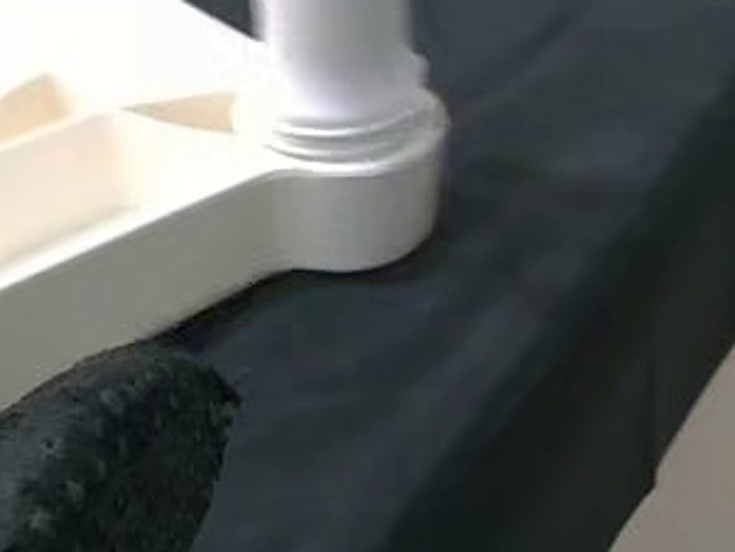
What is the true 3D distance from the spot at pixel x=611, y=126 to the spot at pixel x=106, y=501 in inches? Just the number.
12.5
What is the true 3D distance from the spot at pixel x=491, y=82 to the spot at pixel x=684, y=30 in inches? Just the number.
3.7
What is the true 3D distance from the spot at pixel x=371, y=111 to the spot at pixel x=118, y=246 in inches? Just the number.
3.2
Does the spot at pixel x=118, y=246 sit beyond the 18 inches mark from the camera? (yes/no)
No.
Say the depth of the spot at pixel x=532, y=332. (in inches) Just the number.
11.3
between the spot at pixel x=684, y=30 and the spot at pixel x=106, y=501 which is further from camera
spot at pixel x=684, y=30
